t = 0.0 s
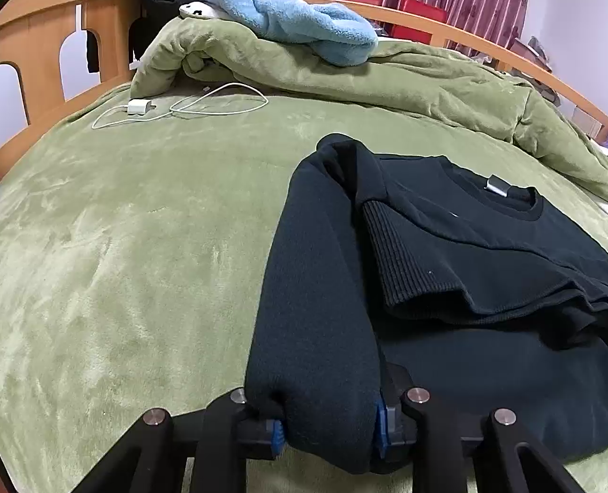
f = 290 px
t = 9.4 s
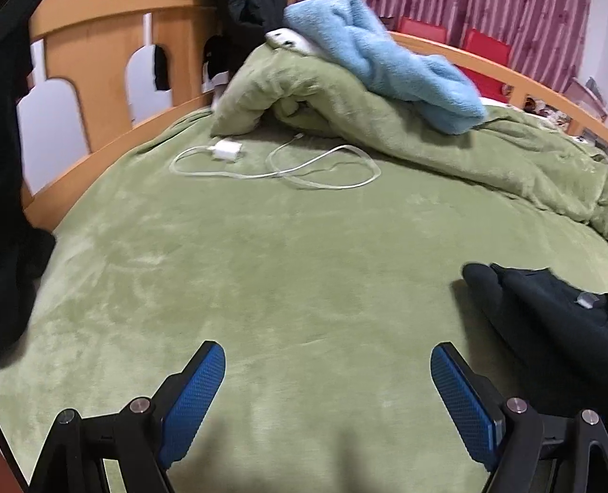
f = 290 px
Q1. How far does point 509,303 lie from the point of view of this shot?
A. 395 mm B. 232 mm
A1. B.

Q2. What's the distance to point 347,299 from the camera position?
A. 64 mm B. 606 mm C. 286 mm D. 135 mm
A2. C.

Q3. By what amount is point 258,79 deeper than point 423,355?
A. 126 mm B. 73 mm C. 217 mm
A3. C.

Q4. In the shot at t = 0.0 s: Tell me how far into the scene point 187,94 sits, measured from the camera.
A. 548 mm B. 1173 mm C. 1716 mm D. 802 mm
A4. A.

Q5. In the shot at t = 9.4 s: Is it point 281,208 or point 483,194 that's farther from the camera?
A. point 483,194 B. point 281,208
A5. A.

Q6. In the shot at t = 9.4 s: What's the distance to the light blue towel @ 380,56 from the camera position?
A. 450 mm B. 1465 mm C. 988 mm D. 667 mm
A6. A.

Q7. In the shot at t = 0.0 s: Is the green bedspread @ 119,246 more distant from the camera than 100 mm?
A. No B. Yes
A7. B.

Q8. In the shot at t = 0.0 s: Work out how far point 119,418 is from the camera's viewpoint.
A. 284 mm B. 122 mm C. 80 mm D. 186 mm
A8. B.

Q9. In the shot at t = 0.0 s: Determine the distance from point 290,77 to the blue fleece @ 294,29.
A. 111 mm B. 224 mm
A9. A.

